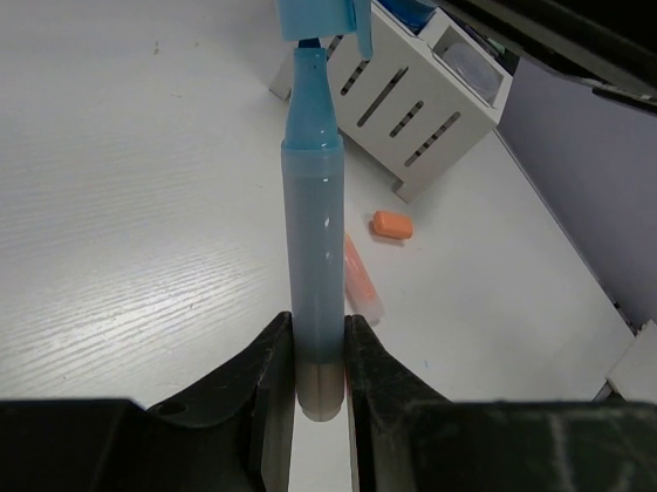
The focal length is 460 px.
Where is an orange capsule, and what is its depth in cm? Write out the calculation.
Location: (391, 225)
Opposite edges: (371, 222), (412, 229)
Size in the image = sqrt((412 - 371)^2 + (229 - 222)^2) = 42 px
Real size: about 4.2 cm
Distance from the camera = focal length * real size / size in the image = 460 * 4.2 / 42 = 46.0 cm
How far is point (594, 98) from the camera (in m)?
0.621
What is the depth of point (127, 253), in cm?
31.0
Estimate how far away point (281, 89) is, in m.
0.453
